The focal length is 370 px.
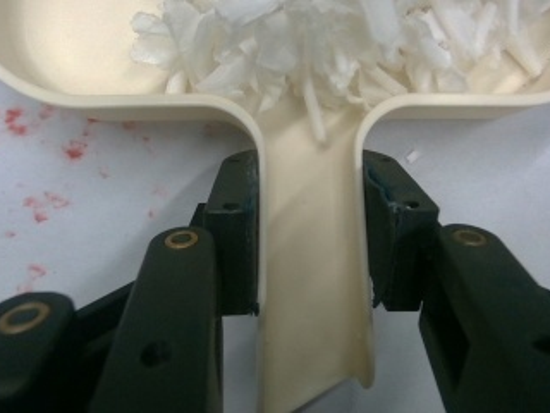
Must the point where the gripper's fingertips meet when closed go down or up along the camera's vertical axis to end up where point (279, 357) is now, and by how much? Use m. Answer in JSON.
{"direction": "down", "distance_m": 0.043}

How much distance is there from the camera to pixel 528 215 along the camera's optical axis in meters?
0.111

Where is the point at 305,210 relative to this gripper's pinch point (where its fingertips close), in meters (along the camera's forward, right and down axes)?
(-0.007, 0.000, 0.006)

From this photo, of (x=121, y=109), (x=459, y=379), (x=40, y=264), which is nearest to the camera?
(x=459, y=379)

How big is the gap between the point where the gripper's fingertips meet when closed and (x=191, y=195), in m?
0.033

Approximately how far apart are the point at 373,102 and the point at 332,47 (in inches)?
0.70

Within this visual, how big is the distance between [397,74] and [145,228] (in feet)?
0.274

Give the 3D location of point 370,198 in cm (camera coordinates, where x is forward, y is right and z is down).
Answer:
(8.6, 2.2, -0.2)

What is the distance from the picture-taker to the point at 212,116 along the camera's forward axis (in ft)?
0.305

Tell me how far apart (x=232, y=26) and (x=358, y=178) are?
4.8 cm

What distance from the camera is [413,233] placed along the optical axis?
73 mm

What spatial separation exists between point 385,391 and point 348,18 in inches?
4.07

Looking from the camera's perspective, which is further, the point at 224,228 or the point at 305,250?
the point at 305,250

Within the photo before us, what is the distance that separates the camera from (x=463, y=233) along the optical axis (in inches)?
2.79

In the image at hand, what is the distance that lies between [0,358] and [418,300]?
73 millimetres

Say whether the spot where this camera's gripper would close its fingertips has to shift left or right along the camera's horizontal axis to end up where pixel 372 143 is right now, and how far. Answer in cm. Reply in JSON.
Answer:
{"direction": "right", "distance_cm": 1.9}

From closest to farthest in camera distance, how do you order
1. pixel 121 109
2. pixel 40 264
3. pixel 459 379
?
pixel 459 379
pixel 121 109
pixel 40 264

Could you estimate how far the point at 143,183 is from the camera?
0.367 ft

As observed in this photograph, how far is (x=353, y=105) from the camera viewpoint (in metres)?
0.099

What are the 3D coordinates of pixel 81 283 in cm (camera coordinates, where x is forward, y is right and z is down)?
(11.0, -5.6, 2.2)

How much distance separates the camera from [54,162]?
0.112 meters

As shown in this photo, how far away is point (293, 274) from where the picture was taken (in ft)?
0.320

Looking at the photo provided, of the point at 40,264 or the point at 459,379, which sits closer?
the point at 459,379

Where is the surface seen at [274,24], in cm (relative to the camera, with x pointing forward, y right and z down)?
(9.2, 0.0, -4.5)

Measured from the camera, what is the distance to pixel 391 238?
0.245 ft

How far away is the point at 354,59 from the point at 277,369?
0.081 meters

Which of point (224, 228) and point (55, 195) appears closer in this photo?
point (224, 228)
